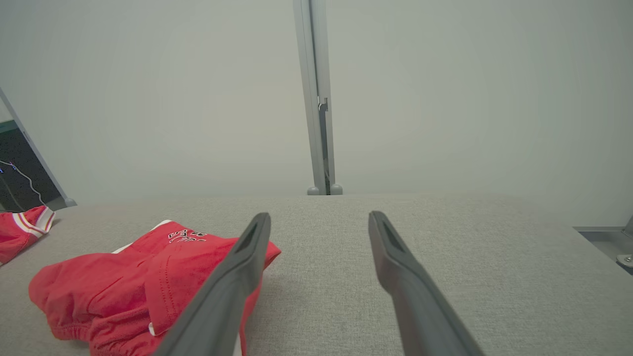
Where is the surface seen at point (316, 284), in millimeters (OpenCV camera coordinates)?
(0, 95, 270)

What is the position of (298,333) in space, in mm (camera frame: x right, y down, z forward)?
(-16, 125, 223)

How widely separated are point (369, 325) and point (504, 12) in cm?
70.4

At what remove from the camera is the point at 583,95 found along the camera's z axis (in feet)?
1.850

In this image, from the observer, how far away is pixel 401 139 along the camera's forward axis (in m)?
0.683

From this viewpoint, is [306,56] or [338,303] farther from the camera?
[306,56]

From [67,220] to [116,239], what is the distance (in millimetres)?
206

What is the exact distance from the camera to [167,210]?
470 millimetres

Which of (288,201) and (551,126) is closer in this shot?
(288,201)

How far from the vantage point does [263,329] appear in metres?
0.229

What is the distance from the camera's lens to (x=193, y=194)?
850 mm

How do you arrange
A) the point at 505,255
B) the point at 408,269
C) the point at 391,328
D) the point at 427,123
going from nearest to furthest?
the point at 408,269
the point at 391,328
the point at 505,255
the point at 427,123

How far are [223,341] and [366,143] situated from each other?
2.273 ft

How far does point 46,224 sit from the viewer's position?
452 mm

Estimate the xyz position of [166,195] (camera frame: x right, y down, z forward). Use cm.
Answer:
(-53.1, -1.1, 86.2)

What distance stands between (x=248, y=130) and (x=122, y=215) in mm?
384

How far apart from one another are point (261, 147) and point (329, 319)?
600mm

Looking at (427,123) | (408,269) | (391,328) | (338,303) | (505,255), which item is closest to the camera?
(408,269)

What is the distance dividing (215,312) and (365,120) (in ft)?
2.216

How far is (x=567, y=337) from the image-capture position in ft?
0.644

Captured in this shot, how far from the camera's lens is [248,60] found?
0.623m

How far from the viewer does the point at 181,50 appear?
0.626 m

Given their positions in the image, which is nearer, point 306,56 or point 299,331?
point 299,331
